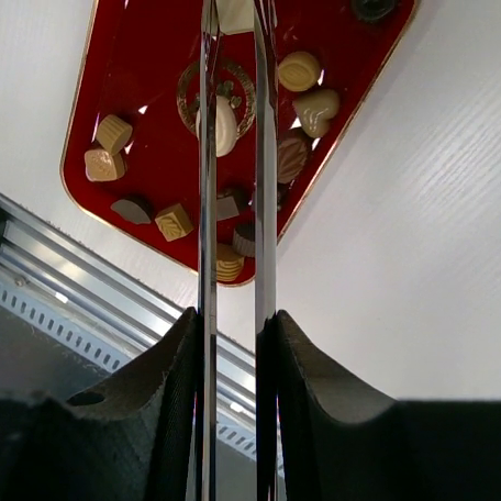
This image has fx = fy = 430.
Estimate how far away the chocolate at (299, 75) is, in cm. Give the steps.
Actual size ~ 2.2 cm
Edges: (299, 51), (299, 91)
Apparent size = 91 - 51 = 40 px
Depth = focal length * actual size / apparent size = 430 * 2.2 / 40 = 23.7 cm
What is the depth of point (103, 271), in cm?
38.3
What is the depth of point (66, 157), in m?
0.31
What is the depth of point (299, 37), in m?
0.25
